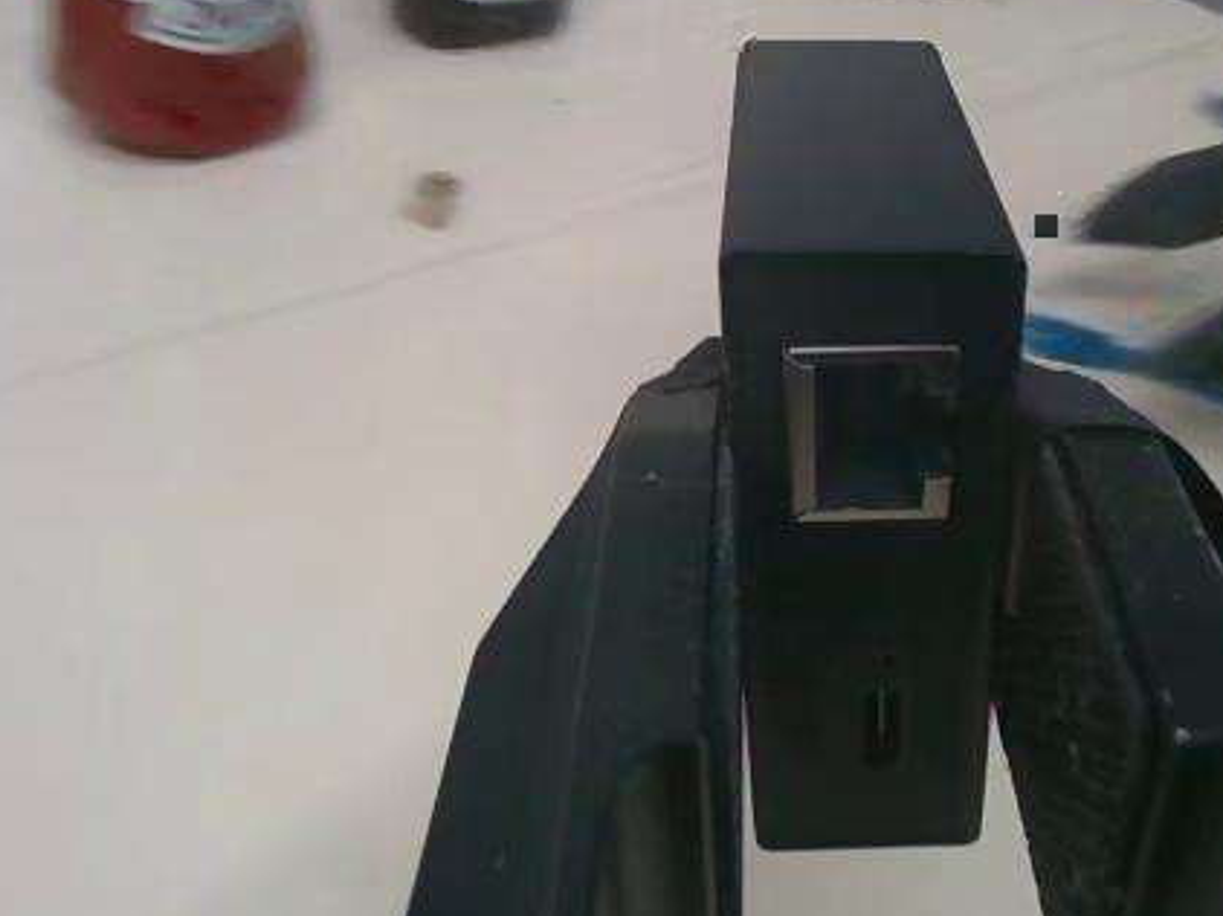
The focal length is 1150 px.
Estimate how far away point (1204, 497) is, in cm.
7.3
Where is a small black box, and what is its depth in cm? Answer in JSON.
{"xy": [867, 262], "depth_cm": 7.4}
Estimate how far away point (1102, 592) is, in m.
0.065
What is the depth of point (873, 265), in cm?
7.4
